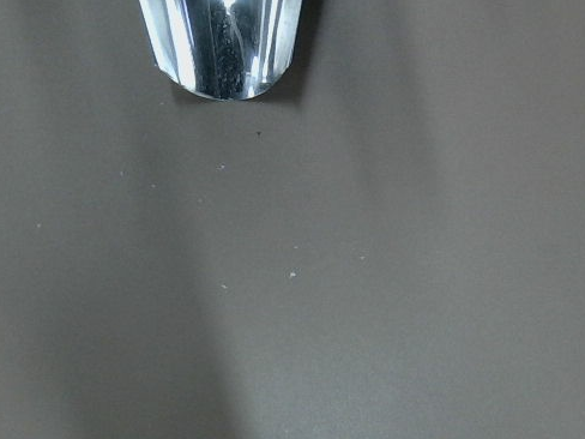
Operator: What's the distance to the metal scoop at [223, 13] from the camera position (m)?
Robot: About 0.281 meters.
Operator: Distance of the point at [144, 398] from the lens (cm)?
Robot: About 30.7 centimeters.
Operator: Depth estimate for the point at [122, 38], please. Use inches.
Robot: About 11.9 inches.
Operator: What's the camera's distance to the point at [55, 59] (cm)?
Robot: About 30.3 centimeters.
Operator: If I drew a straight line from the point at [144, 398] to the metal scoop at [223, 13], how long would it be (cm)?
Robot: About 21.1 centimeters.
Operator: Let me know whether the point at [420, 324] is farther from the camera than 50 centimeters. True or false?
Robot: False.
